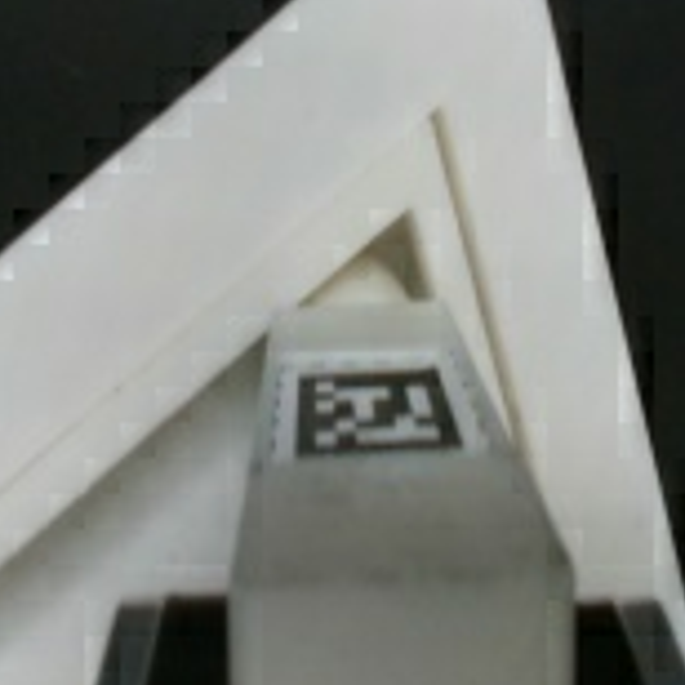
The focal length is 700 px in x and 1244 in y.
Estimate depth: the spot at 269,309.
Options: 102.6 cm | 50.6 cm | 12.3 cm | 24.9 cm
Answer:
12.3 cm
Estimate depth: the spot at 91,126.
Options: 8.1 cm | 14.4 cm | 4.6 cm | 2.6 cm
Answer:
14.4 cm
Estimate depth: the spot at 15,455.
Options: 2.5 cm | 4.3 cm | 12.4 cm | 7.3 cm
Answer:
12.4 cm
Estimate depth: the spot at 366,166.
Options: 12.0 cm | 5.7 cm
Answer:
12.0 cm
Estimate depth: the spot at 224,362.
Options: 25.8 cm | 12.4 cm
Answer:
12.4 cm
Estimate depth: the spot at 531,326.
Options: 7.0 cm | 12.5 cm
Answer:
12.5 cm
